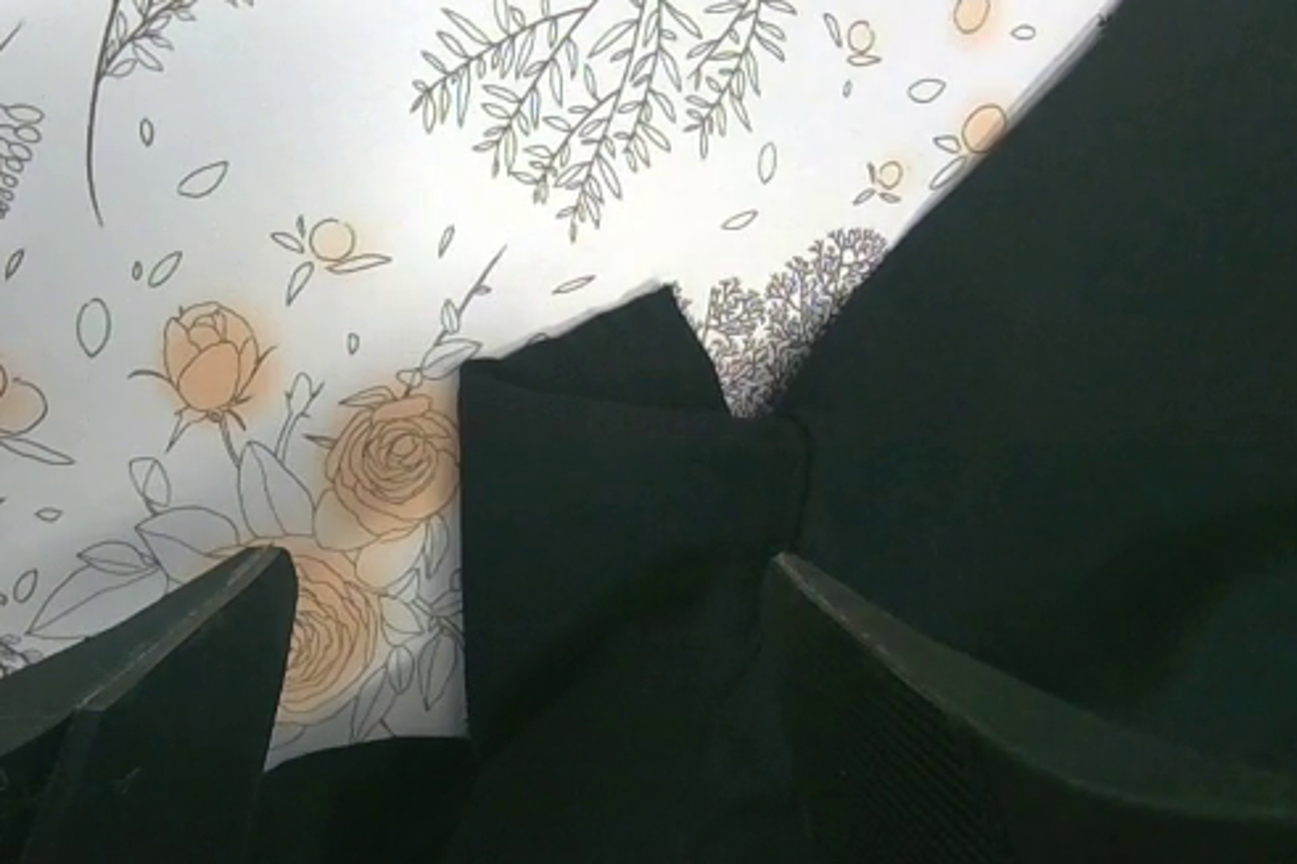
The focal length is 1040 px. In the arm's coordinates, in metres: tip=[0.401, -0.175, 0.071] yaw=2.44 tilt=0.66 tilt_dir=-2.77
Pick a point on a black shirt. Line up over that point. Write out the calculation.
Black shirt: pixel (1131, 284)
Where the gripper would land: (422, 461)
Offset right in the image ≈ 0.163 m
Offset up in the image ≈ 0.027 m
Image right, in the arm's axes = (cos(yaw), sin(yaw)) = (cos(2.44), sin(2.44)) = (-0.764, 0.645)
Image up, in the arm's axes = (-sin(yaw), cos(yaw)) = (-0.645, -0.764)
Move = offset right * image right + offset up * image up = 0.163 * (-0.764, 0.645) + 0.027 * (-0.645, -0.764) = (-0.142, 0.085) m
Target = tip + move = (0.401, -0.175) + (-0.142, 0.085) = (0.259, -0.090) m
Distance to move = sqrt((-0.142)^2 + 0.085^2) = 0.165 m
Lined up already (within 0.02 m)? 0.165 >= 0.02, so no
